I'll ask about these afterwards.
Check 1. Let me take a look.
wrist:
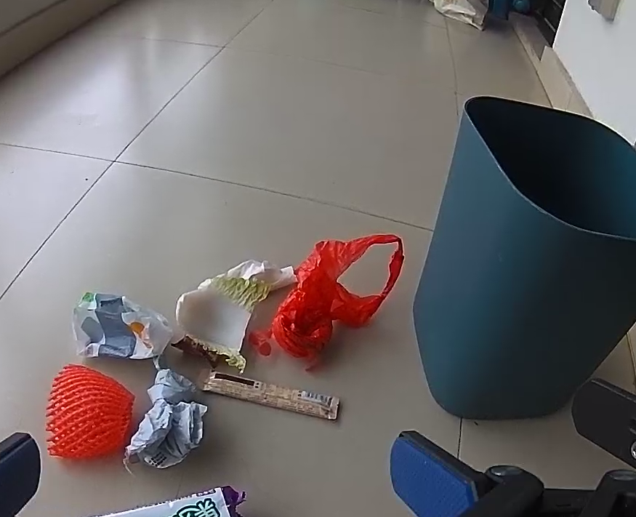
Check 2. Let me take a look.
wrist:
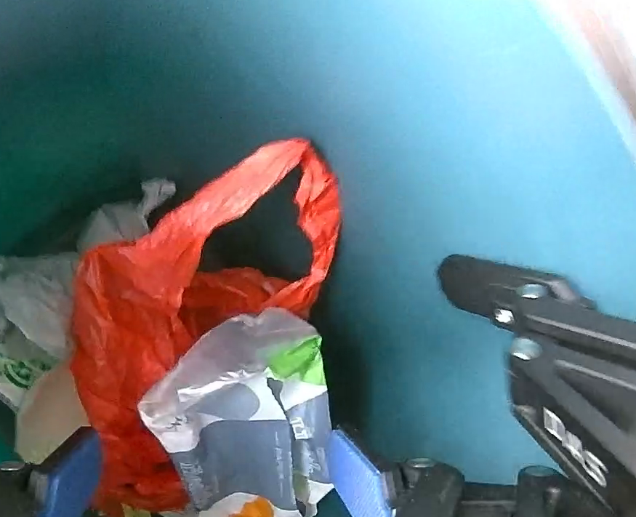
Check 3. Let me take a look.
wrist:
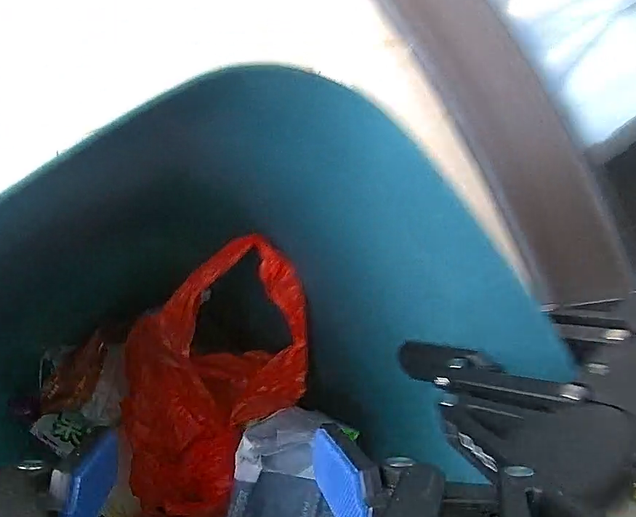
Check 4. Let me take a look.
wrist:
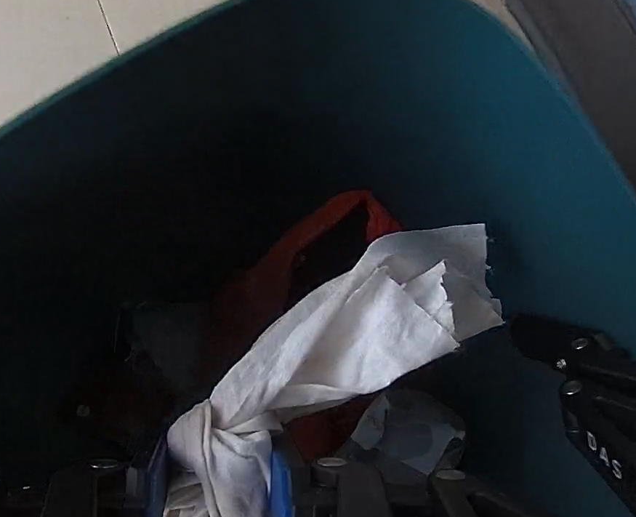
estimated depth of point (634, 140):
1.6 feet
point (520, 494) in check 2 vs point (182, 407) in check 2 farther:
Point (182, 407) in check 2
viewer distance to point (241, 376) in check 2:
0.6 feet
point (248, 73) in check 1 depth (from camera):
3.9 feet
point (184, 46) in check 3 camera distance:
1.7 feet
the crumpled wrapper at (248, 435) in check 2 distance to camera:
0.6 feet
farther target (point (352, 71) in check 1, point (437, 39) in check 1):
Point (437, 39) in check 1
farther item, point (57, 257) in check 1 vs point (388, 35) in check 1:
Point (388, 35) in check 1
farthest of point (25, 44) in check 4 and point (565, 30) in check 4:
Point (565, 30) in check 4
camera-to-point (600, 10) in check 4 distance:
1.5 feet
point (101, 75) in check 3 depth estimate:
1.5 feet
